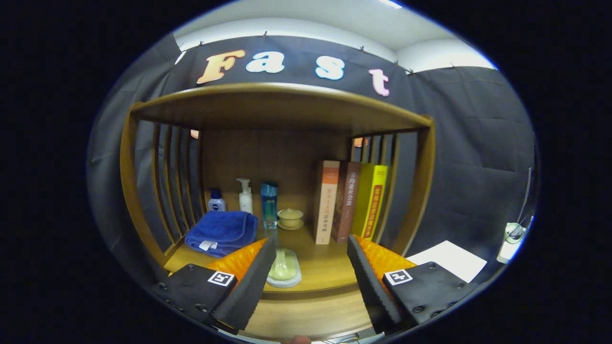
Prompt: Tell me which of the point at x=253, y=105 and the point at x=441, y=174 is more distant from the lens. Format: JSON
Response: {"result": "point at x=441, y=174"}

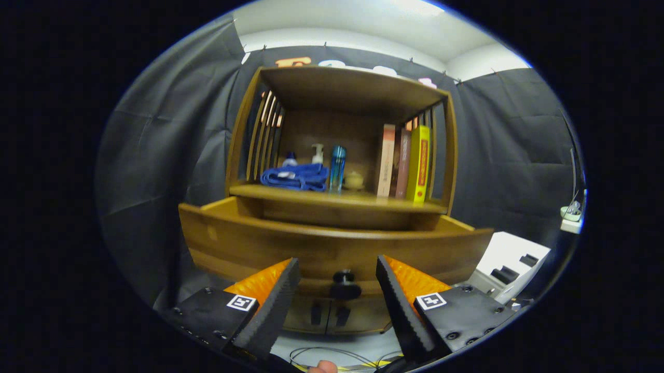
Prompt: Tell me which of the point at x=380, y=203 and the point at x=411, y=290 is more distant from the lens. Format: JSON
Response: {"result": "point at x=380, y=203"}

